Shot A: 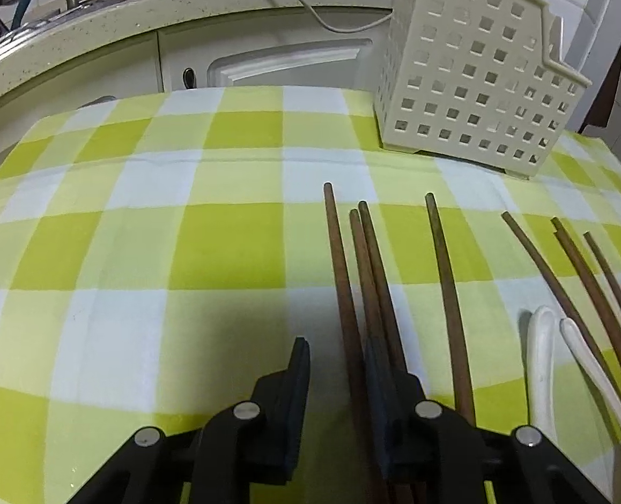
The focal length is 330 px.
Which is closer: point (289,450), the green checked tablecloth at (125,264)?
point (289,450)
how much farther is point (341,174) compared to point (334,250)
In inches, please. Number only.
1.6
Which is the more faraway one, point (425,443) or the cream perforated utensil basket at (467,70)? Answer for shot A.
cream perforated utensil basket at (467,70)
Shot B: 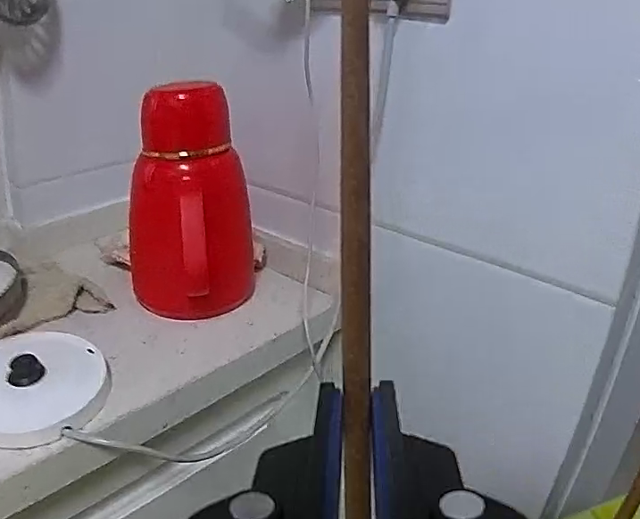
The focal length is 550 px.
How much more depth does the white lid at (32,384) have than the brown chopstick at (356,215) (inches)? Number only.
12.2
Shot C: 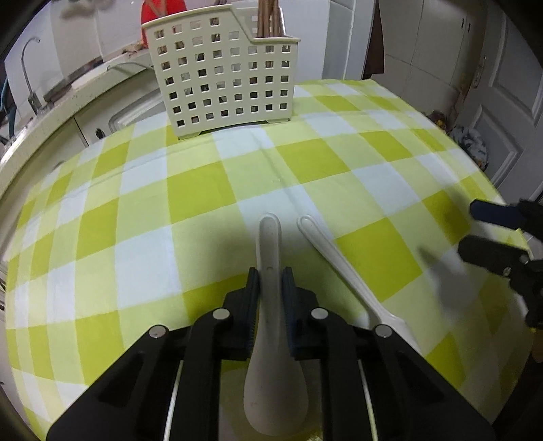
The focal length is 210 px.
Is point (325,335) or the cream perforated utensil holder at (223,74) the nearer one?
point (325,335)
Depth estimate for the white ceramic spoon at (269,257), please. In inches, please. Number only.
5.3
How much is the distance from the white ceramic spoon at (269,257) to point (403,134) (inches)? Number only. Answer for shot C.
10.5
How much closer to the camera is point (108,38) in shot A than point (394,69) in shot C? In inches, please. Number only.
43.0
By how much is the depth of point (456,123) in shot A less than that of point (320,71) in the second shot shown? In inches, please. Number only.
14.2
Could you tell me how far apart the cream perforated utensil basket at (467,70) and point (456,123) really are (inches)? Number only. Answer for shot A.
1.7
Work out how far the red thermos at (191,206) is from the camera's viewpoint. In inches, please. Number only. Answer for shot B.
20.0
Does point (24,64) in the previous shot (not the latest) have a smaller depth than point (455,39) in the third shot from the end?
no
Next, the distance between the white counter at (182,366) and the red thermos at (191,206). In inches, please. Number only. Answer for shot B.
5.9
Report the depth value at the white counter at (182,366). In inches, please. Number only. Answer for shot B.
19.7
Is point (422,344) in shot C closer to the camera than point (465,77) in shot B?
yes
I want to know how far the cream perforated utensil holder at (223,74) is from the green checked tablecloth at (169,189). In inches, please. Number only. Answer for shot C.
4.9
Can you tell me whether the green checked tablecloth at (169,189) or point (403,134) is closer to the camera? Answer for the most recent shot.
green checked tablecloth at (169,189)
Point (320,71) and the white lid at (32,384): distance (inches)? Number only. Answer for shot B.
16.6
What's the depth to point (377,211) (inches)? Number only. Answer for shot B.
22.5
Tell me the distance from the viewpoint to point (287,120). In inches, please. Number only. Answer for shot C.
9.2
